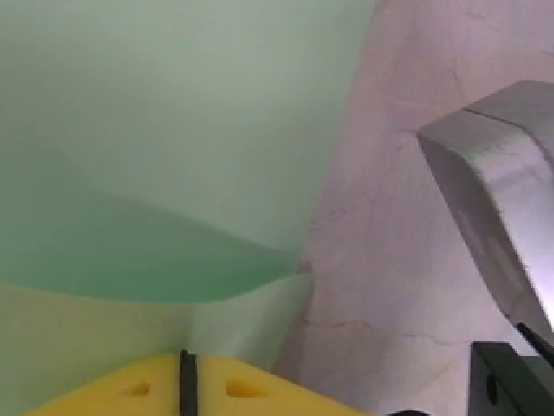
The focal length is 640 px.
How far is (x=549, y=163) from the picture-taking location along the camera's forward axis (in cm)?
9.3

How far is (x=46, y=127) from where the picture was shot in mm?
89

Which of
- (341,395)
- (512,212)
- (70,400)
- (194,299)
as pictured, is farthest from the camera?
(341,395)

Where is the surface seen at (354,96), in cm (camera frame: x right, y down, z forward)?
(1.7, -2.5, 14.5)

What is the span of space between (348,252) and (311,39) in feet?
0.180

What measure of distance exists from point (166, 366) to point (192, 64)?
5.0 cm

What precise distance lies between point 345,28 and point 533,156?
0.056 meters

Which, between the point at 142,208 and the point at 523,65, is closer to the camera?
the point at 142,208

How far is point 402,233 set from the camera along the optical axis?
6.97 inches

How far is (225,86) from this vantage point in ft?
0.374

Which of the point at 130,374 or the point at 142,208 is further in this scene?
the point at 142,208

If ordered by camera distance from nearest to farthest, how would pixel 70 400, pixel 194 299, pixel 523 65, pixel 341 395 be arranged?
pixel 70 400, pixel 194 299, pixel 341 395, pixel 523 65

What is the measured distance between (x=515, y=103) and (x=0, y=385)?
94 millimetres

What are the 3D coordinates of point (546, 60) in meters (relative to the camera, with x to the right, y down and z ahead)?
(0.089, -0.049, 0.223)

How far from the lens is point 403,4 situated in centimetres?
15.1

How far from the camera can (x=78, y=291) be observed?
0.101m

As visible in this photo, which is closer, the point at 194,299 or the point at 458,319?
the point at 194,299

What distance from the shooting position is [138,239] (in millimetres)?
108

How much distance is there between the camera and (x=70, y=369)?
9.0cm

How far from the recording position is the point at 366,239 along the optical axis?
16.4 centimetres

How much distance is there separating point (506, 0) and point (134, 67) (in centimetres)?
13.3

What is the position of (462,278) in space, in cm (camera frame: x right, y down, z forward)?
(5.7, 2.2, 21.4)
